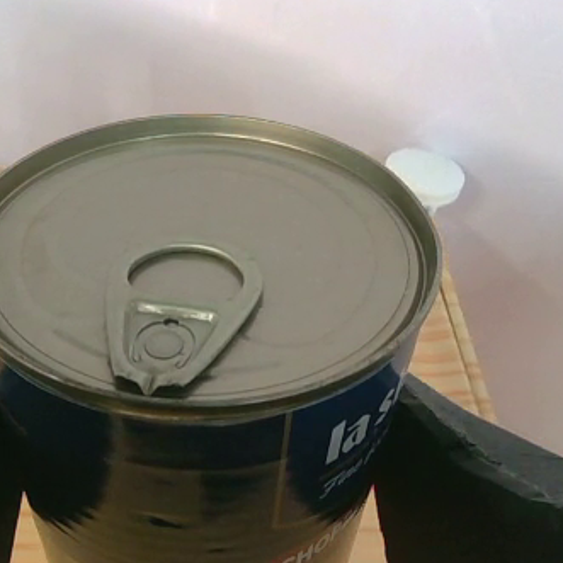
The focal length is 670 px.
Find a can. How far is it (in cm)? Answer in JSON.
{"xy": [198, 293], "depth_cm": 9.3}
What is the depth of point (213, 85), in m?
0.35
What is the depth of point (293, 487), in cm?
9.0
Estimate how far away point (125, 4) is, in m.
0.35
